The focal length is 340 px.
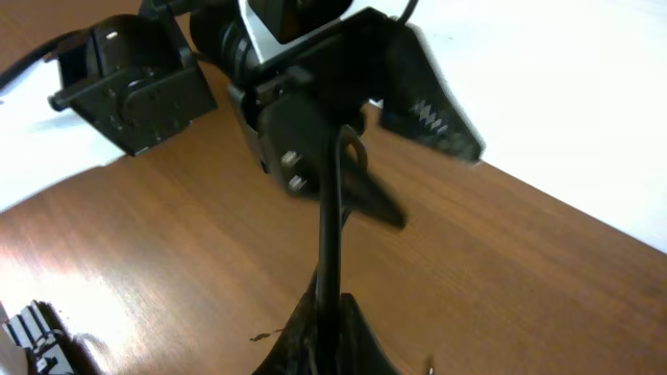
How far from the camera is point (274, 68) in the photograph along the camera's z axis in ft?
0.572

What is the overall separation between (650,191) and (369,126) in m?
0.479

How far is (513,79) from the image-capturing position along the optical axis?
1.617 ft

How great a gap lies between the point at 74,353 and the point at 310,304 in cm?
71.2

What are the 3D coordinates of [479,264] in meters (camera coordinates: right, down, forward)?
(0.249, 0.129, 0.561)

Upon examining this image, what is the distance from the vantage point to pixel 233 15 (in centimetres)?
20.7

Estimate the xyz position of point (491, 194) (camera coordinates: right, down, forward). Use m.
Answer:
(0.298, 0.015, 0.624)

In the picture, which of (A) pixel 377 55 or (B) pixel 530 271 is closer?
(A) pixel 377 55

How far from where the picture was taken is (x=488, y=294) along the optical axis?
1.754 ft

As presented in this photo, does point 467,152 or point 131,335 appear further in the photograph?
point 131,335

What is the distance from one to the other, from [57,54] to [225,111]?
636 mm

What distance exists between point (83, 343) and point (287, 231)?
0.401 m

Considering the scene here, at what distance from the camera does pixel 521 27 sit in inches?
16.99

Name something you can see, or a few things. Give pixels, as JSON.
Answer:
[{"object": "cable", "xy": [332, 225]}]

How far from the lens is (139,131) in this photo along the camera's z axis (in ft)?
0.712

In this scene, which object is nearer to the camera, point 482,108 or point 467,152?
point 467,152

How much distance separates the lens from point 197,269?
2.065ft

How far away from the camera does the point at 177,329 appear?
0.575 meters
